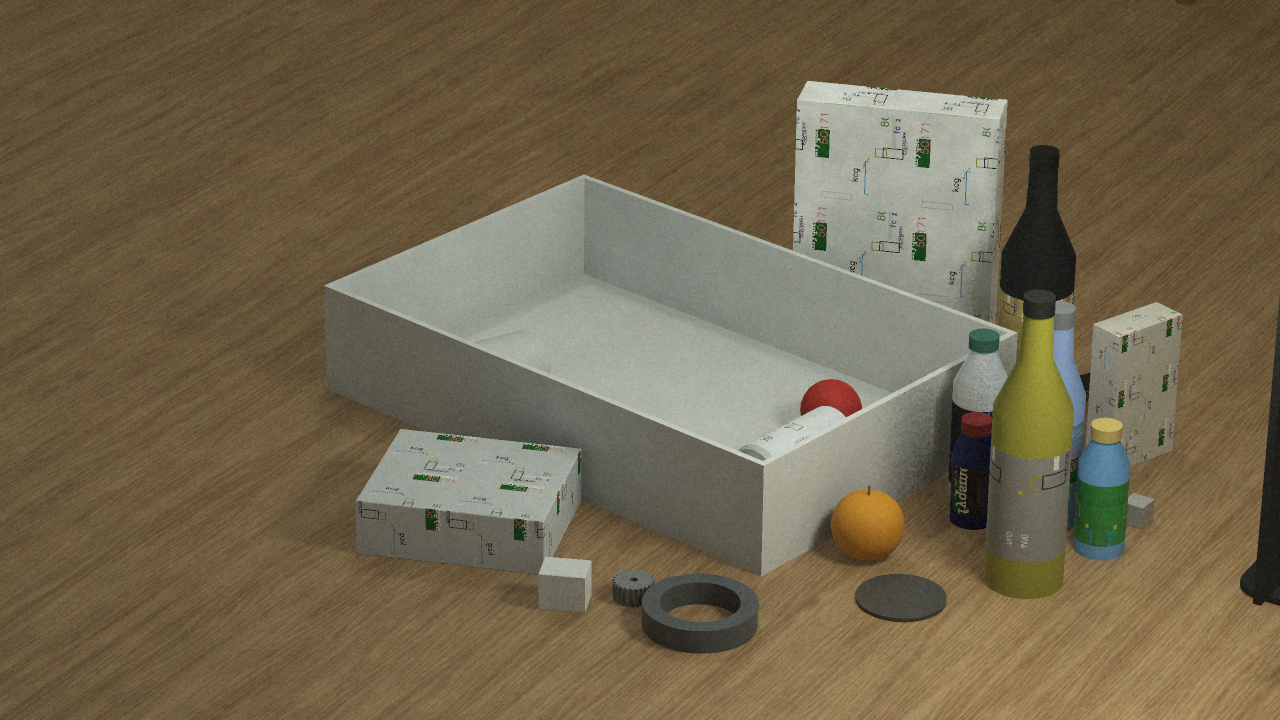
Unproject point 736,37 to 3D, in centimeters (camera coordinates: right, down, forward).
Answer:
(12.5, -41.7, 505.1)

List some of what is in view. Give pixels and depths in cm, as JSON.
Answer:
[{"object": "box", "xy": [903, 189], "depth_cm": 411.4}, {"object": "gear", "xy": [631, 587], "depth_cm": 370.4}]

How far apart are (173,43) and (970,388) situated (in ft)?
5.093

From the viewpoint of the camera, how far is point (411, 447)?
3.875m

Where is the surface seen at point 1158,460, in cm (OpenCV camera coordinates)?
(52.9, 10.3, 399.0)

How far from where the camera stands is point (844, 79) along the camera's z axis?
16.151 ft

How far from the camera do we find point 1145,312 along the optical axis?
394.3cm

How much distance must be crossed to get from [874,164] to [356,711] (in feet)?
3.038

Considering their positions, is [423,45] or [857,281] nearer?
[857,281]

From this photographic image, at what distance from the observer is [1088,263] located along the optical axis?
4.425m

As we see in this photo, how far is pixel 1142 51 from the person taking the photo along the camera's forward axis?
197.53 inches

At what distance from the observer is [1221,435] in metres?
4.041

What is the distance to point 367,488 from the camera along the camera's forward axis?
3.796 metres

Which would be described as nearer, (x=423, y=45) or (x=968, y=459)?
(x=968, y=459)

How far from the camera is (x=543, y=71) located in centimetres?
494.0

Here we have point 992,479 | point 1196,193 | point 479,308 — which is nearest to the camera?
point 992,479

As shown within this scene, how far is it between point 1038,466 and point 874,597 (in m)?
0.204

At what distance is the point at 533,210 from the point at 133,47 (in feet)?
3.043
